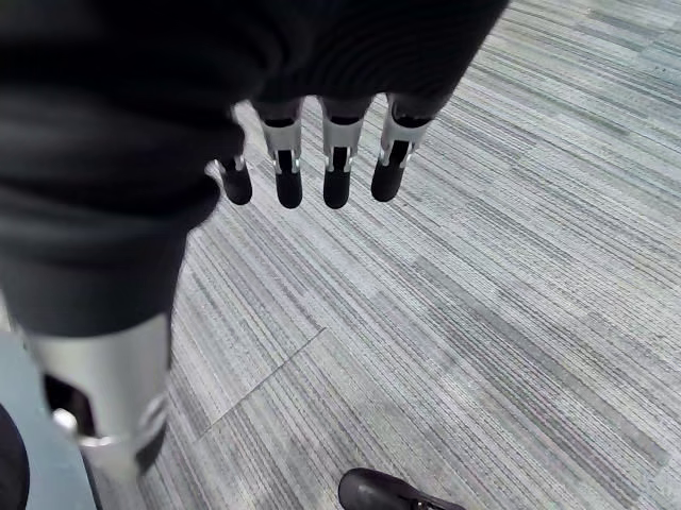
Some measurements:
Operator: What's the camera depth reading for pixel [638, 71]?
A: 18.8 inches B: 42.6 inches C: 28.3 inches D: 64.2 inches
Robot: C: 28.3 inches
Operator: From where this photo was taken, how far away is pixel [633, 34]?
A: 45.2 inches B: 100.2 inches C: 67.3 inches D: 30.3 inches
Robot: D: 30.3 inches
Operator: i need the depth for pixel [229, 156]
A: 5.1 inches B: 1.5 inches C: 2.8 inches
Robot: C: 2.8 inches
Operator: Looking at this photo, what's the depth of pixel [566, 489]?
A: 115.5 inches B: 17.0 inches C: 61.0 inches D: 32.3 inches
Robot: B: 17.0 inches
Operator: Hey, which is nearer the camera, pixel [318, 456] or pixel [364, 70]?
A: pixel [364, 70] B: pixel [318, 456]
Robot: A: pixel [364, 70]
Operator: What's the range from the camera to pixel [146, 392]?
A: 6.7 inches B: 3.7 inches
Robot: B: 3.7 inches
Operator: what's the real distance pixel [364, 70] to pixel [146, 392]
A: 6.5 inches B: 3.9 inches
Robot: B: 3.9 inches
